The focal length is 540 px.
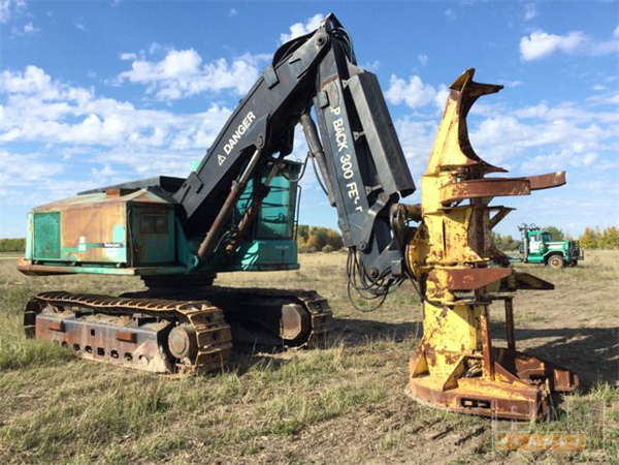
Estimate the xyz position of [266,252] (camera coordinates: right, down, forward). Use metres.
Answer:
(-0.67, 0.32, 8.41)

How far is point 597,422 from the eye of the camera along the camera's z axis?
4691mm

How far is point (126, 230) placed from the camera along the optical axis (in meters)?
7.57

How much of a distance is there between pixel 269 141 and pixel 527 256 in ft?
100

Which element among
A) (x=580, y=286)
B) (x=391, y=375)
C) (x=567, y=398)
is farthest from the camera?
(x=580, y=286)

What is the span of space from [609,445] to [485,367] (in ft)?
3.99

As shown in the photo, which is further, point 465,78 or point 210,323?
point 210,323

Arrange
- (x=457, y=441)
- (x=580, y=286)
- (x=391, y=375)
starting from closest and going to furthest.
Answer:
1. (x=457, y=441)
2. (x=391, y=375)
3. (x=580, y=286)

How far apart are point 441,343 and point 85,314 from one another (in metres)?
5.87

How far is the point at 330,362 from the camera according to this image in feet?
23.5

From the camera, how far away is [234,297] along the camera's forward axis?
9250 mm

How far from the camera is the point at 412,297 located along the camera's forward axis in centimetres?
1562

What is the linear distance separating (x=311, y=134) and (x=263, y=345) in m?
3.78

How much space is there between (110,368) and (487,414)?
16.6 feet

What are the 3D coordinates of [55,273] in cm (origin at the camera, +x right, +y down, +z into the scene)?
(-429, 69, 903)

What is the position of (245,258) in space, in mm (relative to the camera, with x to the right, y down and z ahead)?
(-1011, 413, 8406)

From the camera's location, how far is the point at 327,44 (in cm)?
639

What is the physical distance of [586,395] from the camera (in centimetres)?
554

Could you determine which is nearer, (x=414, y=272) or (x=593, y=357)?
(x=414, y=272)

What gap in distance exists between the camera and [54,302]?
9000 millimetres

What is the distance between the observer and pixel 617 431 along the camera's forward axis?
4445mm

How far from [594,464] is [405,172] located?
3.13m

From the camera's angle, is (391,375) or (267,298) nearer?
(391,375)
